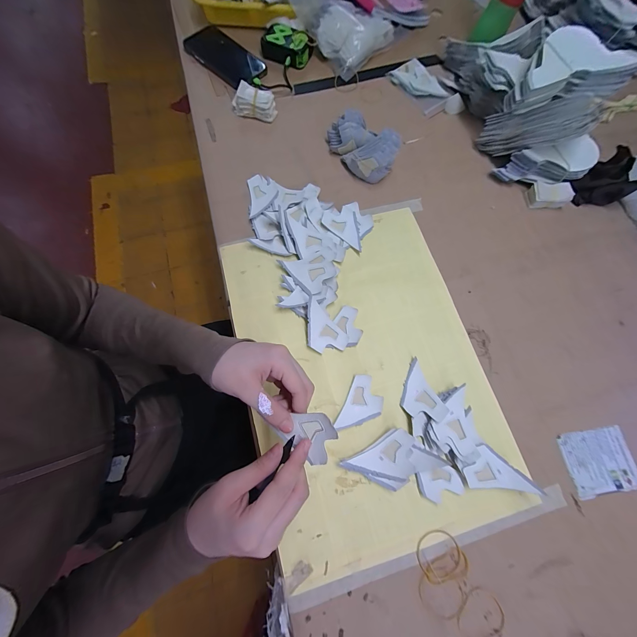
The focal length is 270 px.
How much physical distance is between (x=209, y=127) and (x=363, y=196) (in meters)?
0.298

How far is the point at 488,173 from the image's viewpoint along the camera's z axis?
467 mm

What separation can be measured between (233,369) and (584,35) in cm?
65.4

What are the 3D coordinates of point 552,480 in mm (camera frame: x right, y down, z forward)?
(287, 199, 331)

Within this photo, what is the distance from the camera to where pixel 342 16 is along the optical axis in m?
0.484

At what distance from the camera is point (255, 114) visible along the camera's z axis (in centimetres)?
47.8

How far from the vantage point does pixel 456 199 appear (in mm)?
449

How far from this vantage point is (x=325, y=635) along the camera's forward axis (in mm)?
283

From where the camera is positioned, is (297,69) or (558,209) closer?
(558,209)

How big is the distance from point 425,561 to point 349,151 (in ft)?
1.908

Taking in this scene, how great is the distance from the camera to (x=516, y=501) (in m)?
0.326

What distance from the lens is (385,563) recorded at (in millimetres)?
303

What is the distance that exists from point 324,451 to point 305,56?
0.663 meters

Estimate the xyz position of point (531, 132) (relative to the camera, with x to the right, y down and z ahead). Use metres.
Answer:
(0.329, -0.287, 0.417)

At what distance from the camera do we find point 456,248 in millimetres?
426

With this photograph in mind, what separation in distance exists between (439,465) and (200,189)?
1308 mm

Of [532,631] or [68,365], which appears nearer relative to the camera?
[68,365]

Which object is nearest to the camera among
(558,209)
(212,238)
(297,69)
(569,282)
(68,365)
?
(68,365)

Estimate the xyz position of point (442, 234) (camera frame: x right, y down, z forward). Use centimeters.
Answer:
(20.0, -13.5, 43.3)

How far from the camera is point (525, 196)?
45.8 cm

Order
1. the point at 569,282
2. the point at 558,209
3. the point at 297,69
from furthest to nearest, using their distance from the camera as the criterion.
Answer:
the point at 297,69
the point at 558,209
the point at 569,282

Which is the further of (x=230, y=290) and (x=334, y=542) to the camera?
(x=230, y=290)

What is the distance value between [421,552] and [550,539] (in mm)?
153
